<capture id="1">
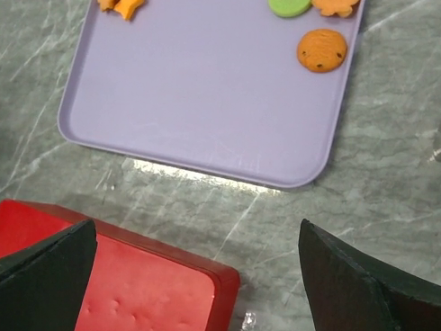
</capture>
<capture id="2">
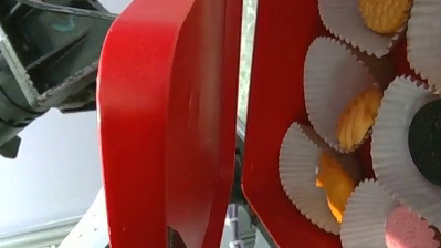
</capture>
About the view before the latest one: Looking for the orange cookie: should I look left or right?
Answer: right
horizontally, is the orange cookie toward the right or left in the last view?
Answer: right
